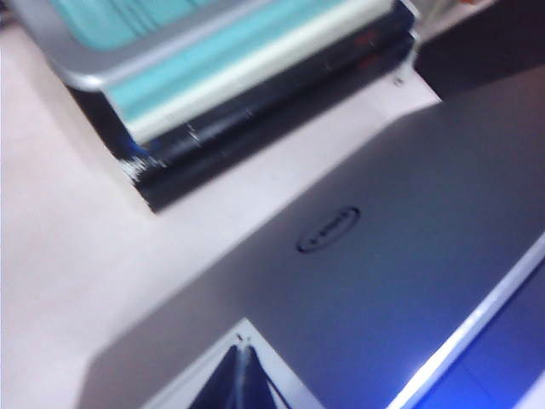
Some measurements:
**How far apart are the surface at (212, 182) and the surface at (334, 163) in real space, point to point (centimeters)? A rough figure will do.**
Roughly 11cm in a straight line.

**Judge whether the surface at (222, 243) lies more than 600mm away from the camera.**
No

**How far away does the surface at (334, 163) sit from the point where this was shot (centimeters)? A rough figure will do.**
It's about 34cm away.

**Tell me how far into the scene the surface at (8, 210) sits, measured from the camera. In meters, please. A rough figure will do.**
About 0.30m from the camera.

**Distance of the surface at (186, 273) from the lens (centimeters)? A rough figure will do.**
Looks like 30cm.

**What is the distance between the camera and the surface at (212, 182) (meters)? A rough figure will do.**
It's about 0.33m away.

